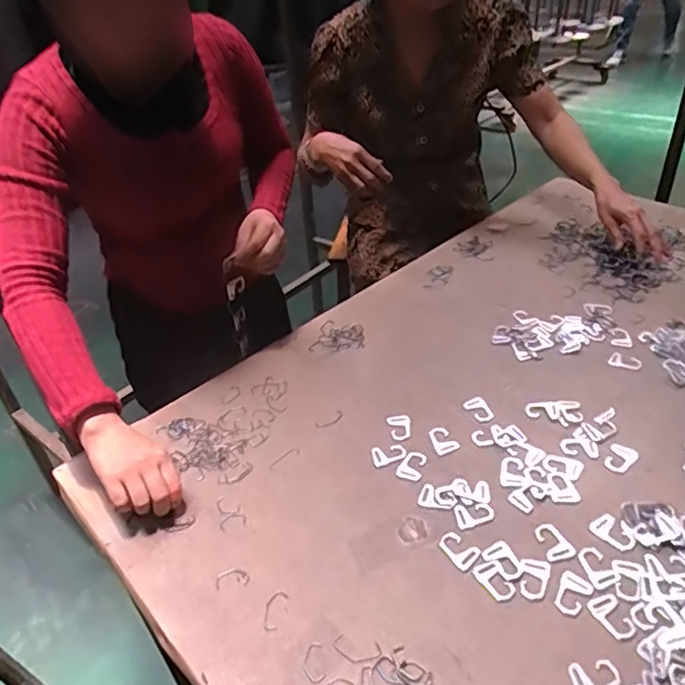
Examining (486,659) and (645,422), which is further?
(645,422)

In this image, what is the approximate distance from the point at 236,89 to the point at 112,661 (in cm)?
129.6

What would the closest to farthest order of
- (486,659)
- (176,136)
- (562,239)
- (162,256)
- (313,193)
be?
(486,659)
(176,136)
(162,256)
(562,239)
(313,193)

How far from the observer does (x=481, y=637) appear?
0.549 metres

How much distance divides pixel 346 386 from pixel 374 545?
0.901 ft

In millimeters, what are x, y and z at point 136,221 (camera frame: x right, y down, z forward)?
(-328, -193, 931)

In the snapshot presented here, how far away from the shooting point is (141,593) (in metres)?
0.619

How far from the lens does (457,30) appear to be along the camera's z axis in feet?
3.985

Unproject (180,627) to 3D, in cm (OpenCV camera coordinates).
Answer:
(-16.3, 28.6, 58.6)

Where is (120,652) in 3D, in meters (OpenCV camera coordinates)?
(-0.527, 0.737, 1.389)

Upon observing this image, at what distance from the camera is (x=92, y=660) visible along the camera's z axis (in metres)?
1.388

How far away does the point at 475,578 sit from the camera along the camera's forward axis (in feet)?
1.961

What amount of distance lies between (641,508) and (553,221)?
78.3cm

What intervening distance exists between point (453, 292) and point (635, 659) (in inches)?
25.98

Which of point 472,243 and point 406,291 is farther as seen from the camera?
point 472,243

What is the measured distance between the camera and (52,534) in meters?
1.762

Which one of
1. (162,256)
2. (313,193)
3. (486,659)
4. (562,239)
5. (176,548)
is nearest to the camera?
(486,659)

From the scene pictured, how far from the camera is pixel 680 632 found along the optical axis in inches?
21.13

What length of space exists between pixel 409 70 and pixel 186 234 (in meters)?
0.630

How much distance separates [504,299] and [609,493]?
16.83 inches

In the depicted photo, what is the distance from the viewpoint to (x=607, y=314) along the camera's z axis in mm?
968

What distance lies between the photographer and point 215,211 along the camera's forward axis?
0.984m

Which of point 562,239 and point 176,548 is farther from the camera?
point 562,239
